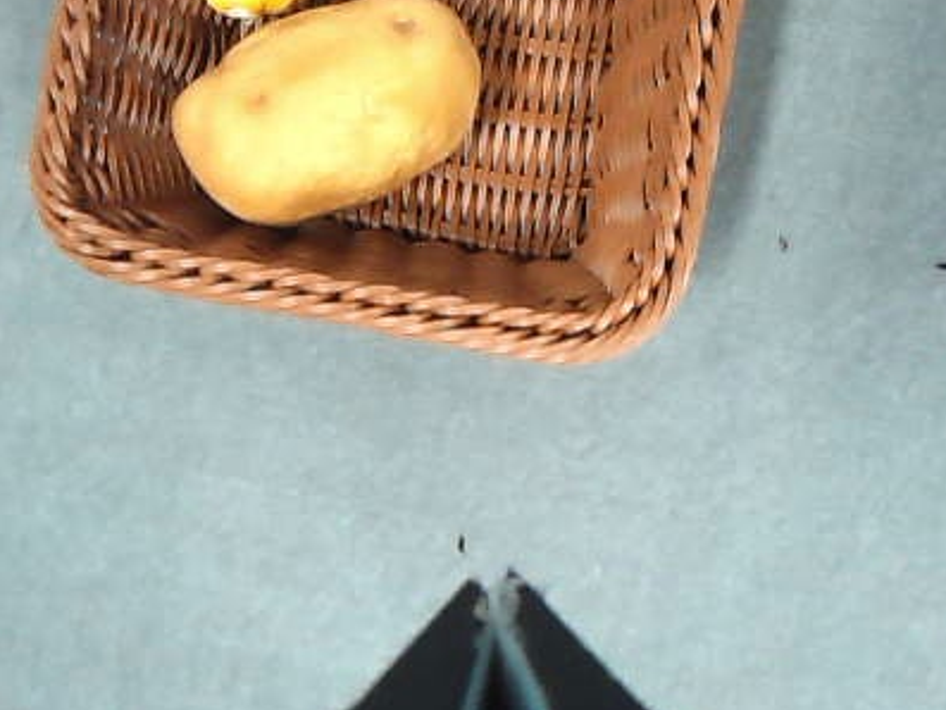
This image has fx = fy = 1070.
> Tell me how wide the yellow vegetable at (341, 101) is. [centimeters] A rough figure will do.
Approx. 5 cm.
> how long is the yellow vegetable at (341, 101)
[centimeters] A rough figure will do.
Approx. 9 cm.
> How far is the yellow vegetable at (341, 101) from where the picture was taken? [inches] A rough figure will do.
Approx. 12 in.
